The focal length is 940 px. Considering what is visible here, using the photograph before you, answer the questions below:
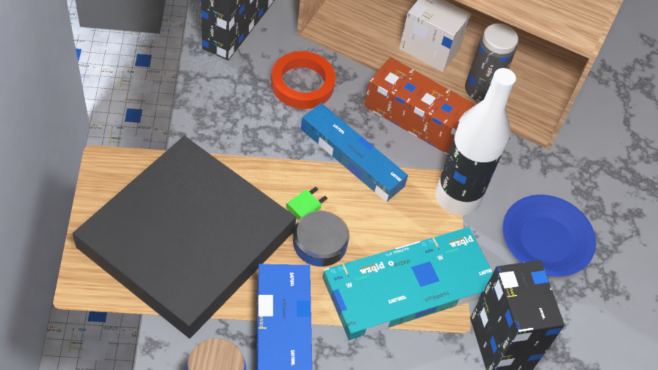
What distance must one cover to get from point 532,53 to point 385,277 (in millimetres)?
568

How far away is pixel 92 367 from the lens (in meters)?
2.13

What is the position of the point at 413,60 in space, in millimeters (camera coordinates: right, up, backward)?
(152, 223, -1688)

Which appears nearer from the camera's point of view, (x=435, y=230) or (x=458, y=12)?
(x=435, y=230)

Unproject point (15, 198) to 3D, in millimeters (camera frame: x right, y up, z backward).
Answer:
(-601, -26, -1810)

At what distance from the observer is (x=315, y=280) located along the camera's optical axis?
1.43 meters

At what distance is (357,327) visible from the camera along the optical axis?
136.7 centimetres

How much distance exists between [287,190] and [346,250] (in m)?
0.14

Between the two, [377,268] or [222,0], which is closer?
[377,268]

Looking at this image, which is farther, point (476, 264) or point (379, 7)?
point (379, 7)

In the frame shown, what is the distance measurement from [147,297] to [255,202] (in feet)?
0.72

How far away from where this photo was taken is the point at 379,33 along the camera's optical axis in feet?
5.63

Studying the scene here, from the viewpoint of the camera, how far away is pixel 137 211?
1.42m

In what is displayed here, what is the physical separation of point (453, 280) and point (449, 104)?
30.7cm

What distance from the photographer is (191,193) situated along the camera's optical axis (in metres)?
1.44

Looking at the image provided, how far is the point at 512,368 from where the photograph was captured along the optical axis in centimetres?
134.9

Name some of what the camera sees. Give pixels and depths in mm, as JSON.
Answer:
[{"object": "box", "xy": [434, 31], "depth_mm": 1620}, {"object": "plug", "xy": [305, 203], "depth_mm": 1485}]

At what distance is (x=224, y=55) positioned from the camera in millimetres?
1648
